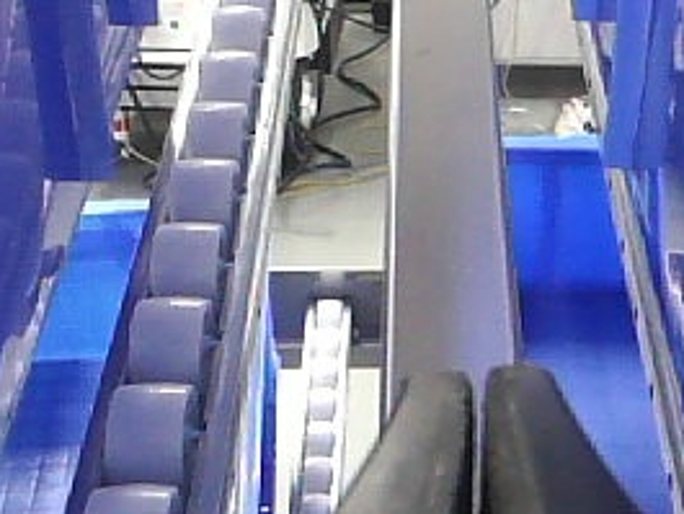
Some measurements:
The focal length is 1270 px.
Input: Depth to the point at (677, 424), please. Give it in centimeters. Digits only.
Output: 39.5
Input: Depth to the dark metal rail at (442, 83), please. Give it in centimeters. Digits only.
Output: 47.0
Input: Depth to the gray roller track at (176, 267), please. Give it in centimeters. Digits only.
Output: 42.6
